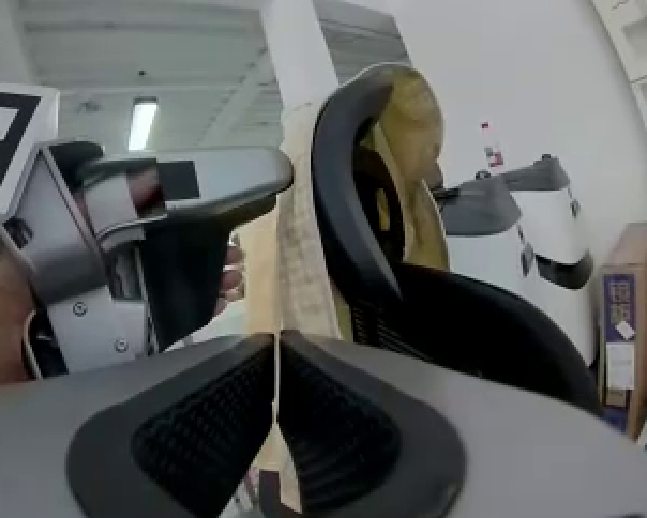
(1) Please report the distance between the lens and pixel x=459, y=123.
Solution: approximately 1801mm
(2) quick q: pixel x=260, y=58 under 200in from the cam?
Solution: yes
